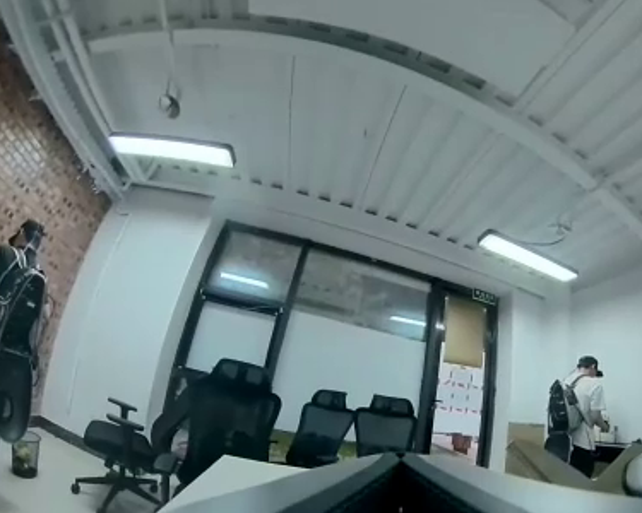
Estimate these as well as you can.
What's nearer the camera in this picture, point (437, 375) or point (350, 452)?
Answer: Point (350, 452).
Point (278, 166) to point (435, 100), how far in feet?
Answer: 4.8 ft.
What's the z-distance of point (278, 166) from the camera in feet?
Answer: 8.2 ft.
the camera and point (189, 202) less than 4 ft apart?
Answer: No.
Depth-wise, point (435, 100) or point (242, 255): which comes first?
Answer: Point (435, 100).
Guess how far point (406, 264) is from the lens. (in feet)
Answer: 9.3 ft.
